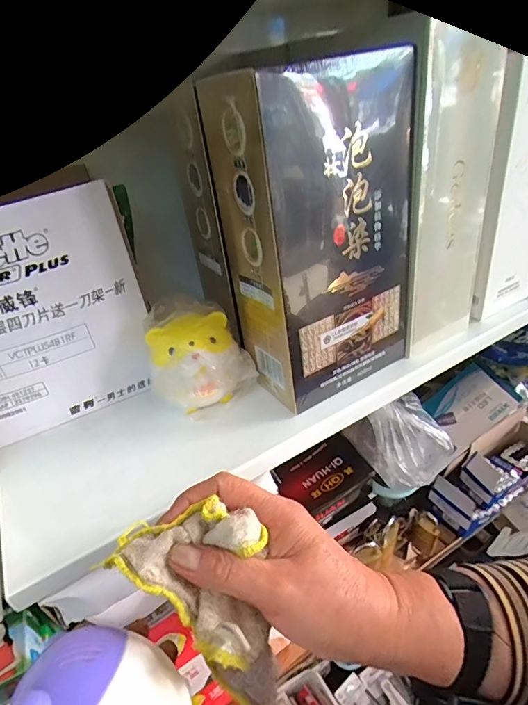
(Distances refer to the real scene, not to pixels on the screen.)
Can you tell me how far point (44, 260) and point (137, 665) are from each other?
0.270 metres

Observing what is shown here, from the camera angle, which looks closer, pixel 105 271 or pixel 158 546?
pixel 158 546

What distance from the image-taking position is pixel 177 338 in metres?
0.361

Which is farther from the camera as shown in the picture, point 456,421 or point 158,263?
point 456,421

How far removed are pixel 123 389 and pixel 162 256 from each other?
0.182 m

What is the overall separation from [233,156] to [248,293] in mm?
105

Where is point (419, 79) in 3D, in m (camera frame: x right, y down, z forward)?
(0.107, -0.188, 0.296)

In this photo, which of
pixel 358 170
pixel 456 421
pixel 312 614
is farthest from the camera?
pixel 456 421

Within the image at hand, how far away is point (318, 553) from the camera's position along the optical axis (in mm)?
239

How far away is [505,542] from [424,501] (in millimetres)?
480

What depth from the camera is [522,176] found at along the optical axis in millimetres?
400

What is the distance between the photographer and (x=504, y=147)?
36.3cm

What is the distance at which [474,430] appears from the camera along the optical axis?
0.626m

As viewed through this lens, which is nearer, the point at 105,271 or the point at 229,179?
the point at 229,179

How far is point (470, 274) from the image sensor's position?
41.8cm

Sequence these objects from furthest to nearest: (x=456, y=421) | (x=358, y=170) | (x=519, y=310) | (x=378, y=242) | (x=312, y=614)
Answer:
(x=456, y=421), (x=519, y=310), (x=378, y=242), (x=358, y=170), (x=312, y=614)

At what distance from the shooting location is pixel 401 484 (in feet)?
1.844

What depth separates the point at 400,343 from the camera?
0.411m

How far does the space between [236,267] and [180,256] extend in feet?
0.582

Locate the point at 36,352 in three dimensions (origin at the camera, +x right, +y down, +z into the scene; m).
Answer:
(-0.188, 0.000, 0.354)

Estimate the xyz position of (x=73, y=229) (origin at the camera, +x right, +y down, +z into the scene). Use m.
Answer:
(-0.146, -0.094, 0.328)

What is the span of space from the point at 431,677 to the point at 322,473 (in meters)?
0.372

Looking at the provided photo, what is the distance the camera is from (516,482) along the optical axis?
61.8 centimetres
